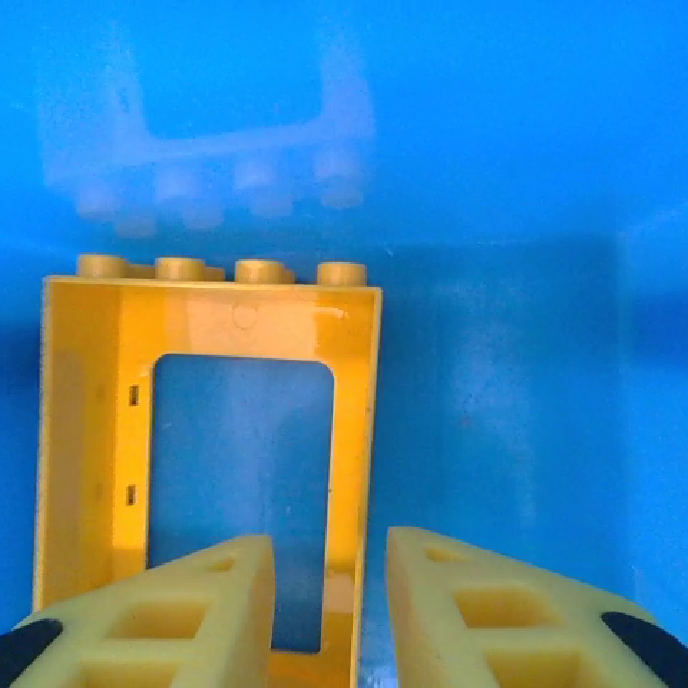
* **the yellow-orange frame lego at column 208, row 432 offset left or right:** 1 in to the left
